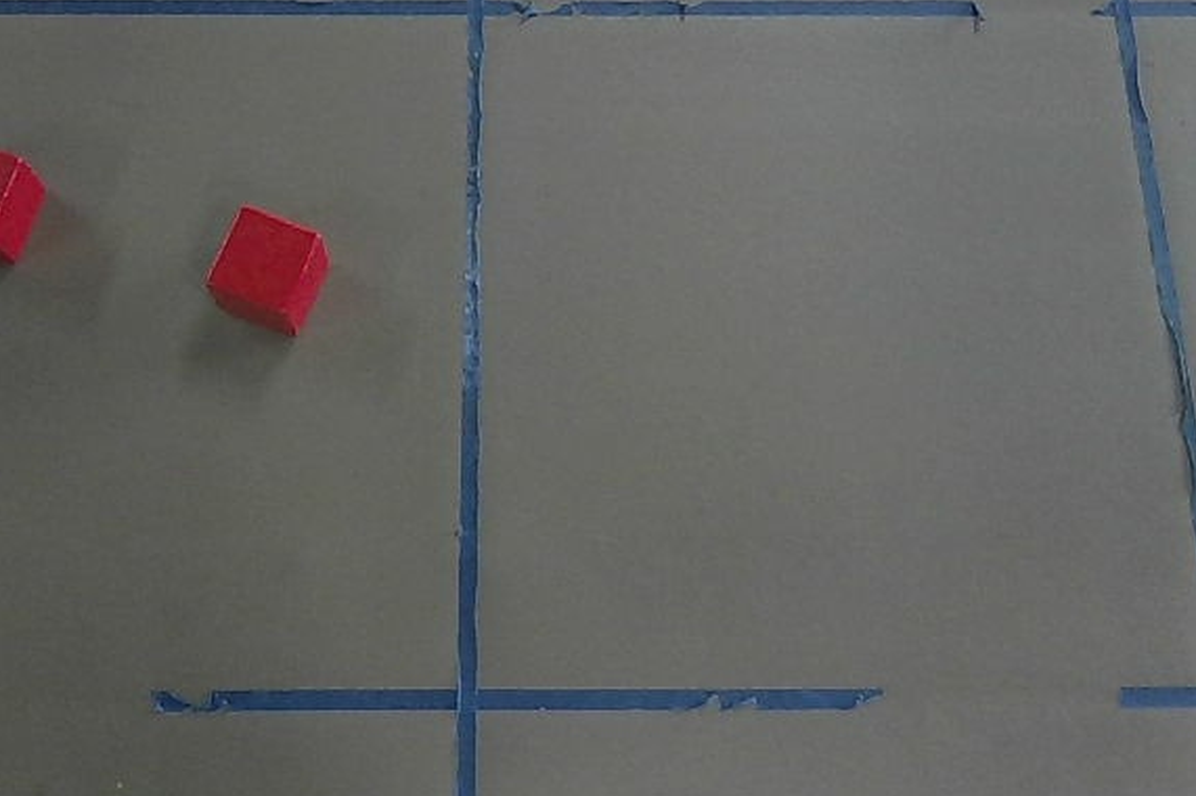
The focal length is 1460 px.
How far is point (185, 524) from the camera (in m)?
0.79
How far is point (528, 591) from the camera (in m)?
0.78
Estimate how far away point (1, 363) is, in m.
0.82
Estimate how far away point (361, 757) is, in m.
0.74
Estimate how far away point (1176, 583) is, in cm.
78.3
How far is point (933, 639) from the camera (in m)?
0.77
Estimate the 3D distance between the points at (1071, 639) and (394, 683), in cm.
35.5
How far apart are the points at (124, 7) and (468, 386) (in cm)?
31.6
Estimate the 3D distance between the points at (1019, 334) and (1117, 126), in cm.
14.6
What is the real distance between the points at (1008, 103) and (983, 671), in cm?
33.0
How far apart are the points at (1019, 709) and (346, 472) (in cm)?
37.2
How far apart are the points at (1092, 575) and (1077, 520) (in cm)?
2.9
